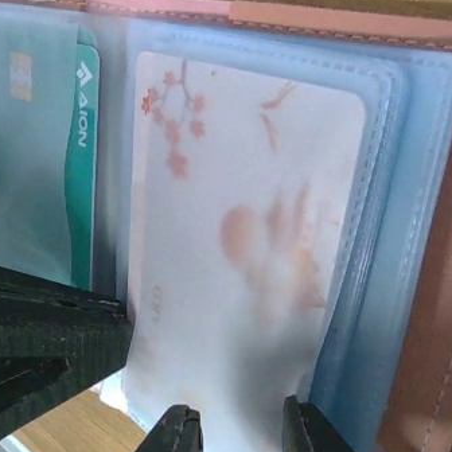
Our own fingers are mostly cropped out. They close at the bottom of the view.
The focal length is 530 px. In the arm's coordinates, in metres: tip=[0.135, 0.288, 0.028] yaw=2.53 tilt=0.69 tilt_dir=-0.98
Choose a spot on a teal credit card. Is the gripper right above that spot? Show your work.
Teal credit card: pixel (81, 156)
Going straight down, the gripper lands at: (267, 414)
Error right in the image ≈ -0.051 m
Error up in the image ≈ 0.048 m
Image right, in the arm's axes = (cos(yaw), sin(yaw)) = (cos(2.53), sin(2.53)) = (-0.819, 0.574)
Image up, in the arm's axes = (-sin(yaw), cos(yaw)) = (-0.574, -0.819)
Move = error right × image right + error up × image up = -0.051 × (-0.819, 0.574) + 0.048 × (-0.574, -0.819) = (0.014, -0.069) m
New position = tip + move = (0.135, 0.288) + (0.014, -0.069) = (0.149, 0.219) m
Distance to move = √(0.014² + (-0.069)²) = 0.070 m
Lined up (within 0.02 m)? 0.070 ≥ 0.02, so no
